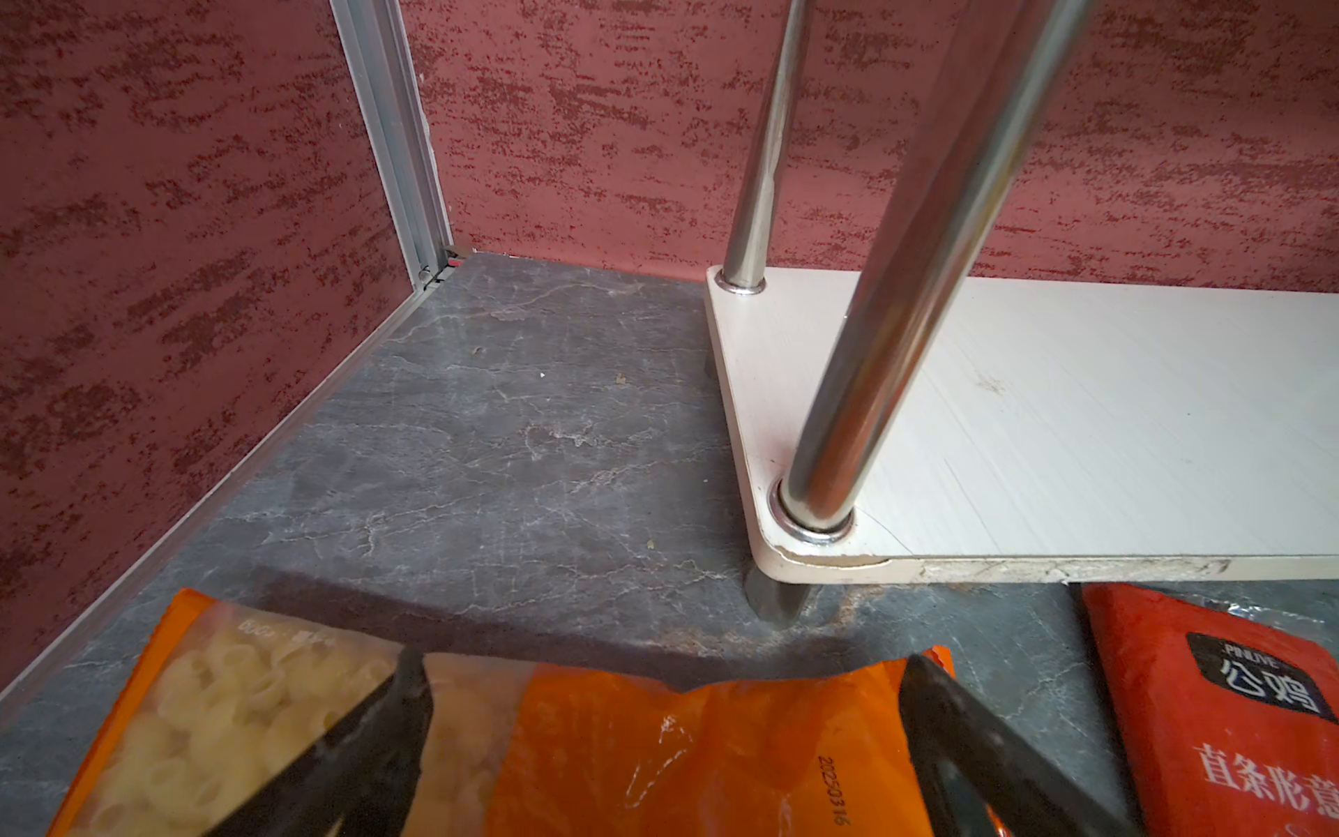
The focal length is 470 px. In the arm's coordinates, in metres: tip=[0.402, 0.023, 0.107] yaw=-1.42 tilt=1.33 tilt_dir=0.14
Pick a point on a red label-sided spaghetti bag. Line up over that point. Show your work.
Red label-sided spaghetti bag: at (555, 751)
Where the gripper would land: (646, 772)
Error right in the image ≈ -0.025 m
Error up in the image ≈ 0.004 m
Image right, in the arm's axes = (cos(yaw), sin(yaw)) = (cos(-1.42), sin(-1.42)) = (0.150, -0.989)
Image up, in the arm's axes = (-sin(yaw), cos(yaw)) = (0.989, 0.150)
Move = error right * image right + error up * image up = -0.025 * (0.150, -0.989) + 0.004 * (0.989, 0.150) = (0.000, 0.025) m
New position = tip + move = (0.402, 0.023) + (0.000, 0.025) = (0.402, 0.048) m
Distance to move = sqrt(0.000^2 + 0.025^2) = 0.025 m
Lined up before moving (within 0.02 m)? 0.025 >= 0.02, so no
